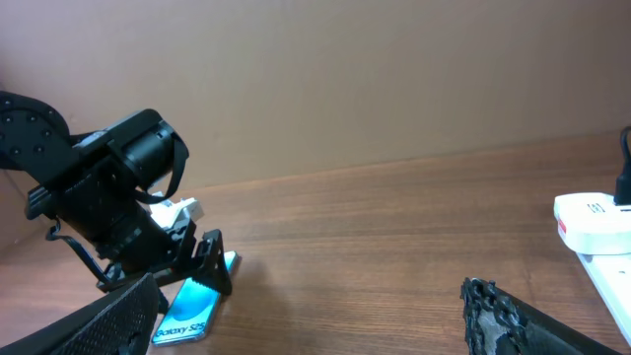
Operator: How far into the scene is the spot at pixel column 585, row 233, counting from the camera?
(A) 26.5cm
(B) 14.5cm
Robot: (A)
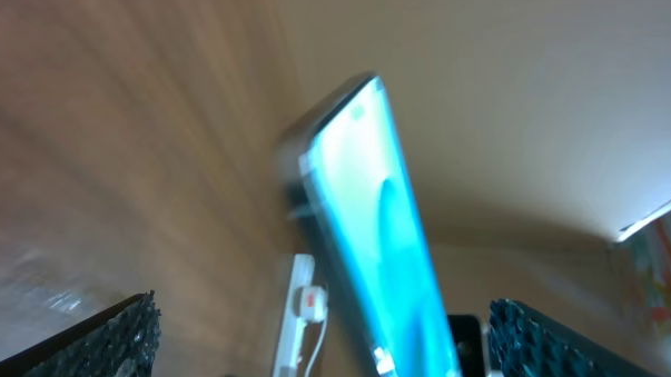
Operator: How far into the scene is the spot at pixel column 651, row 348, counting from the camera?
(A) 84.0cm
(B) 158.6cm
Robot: (A)
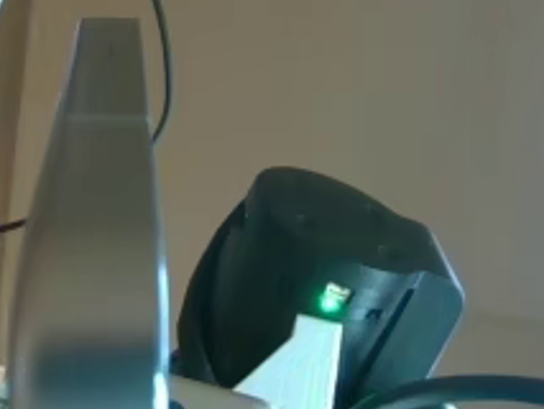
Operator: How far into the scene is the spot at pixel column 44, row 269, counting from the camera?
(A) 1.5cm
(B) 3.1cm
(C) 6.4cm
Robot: (C)
